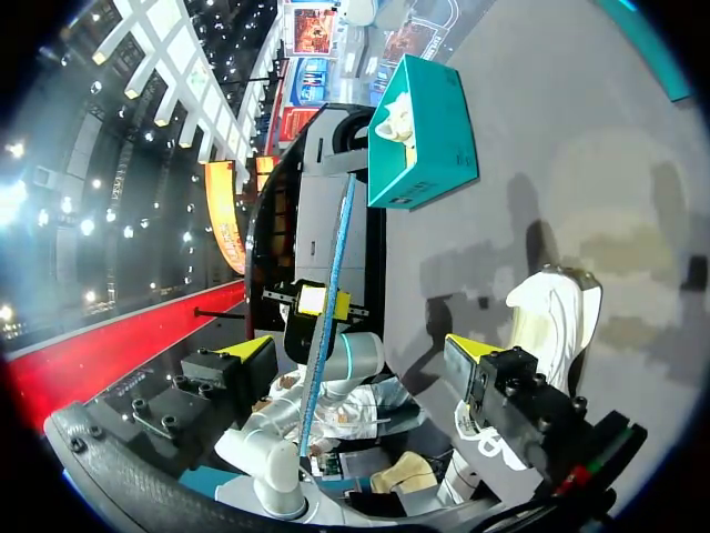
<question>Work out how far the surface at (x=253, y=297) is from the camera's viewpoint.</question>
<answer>approximately 99.9 inches</answer>
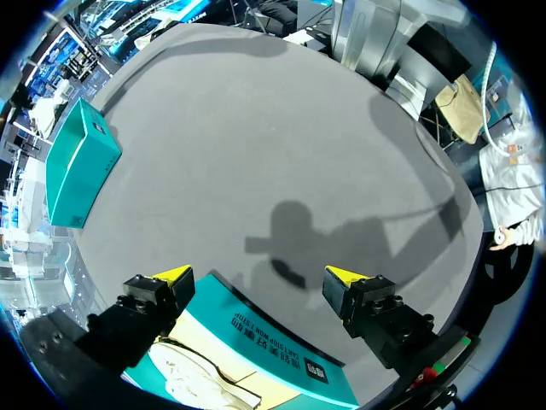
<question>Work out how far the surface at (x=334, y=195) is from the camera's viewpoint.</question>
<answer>approximately 12.5 inches</answer>
